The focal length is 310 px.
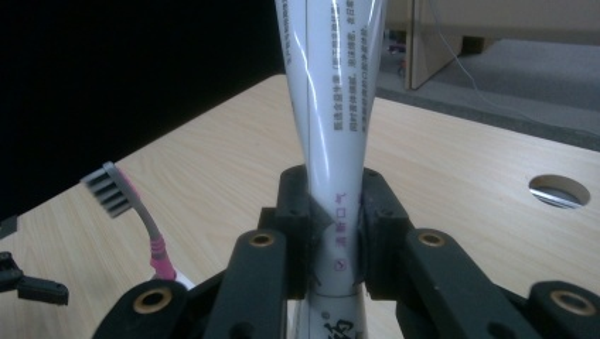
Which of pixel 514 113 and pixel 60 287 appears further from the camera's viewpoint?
pixel 514 113

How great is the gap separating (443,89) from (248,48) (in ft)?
4.613

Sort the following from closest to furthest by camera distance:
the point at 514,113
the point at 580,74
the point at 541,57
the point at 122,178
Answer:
the point at 122,178, the point at 514,113, the point at 580,74, the point at 541,57

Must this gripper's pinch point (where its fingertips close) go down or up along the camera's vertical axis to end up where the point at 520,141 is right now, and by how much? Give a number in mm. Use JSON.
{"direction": "up", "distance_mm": 41}

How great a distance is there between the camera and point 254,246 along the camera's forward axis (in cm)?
6.6

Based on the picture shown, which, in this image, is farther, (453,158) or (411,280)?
(453,158)

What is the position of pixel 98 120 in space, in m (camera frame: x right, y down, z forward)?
(-0.368, -0.089, 0.559)

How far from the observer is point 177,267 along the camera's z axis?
334 mm

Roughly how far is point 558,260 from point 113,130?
676 mm

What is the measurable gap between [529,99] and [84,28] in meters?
1.833

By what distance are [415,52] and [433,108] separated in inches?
12.17

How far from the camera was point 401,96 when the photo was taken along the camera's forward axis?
1.761 meters

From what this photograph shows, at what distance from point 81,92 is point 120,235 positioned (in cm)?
29.8

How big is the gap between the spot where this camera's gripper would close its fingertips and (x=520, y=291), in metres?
0.240

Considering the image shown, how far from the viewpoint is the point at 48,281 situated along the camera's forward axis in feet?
0.925

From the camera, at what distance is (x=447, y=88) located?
1.744m

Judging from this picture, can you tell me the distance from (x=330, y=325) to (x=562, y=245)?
0.296 metres

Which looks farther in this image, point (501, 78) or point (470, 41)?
point (470, 41)

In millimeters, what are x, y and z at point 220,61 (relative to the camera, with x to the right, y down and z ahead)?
(-175, -238, 677)

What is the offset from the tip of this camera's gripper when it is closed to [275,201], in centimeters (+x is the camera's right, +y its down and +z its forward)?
(-3.9, 3.3, 26.8)

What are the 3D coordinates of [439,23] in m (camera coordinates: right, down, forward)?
(0.695, -0.727, 1.519)

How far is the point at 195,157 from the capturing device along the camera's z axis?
0.488 meters

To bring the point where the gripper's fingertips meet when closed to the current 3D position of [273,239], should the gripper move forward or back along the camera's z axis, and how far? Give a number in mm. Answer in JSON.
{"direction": "back", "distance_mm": 44}

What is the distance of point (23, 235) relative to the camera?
1.390 feet

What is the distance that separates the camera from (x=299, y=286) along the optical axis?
0.077 m

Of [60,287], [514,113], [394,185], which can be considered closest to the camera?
[60,287]

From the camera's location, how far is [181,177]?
0.456m
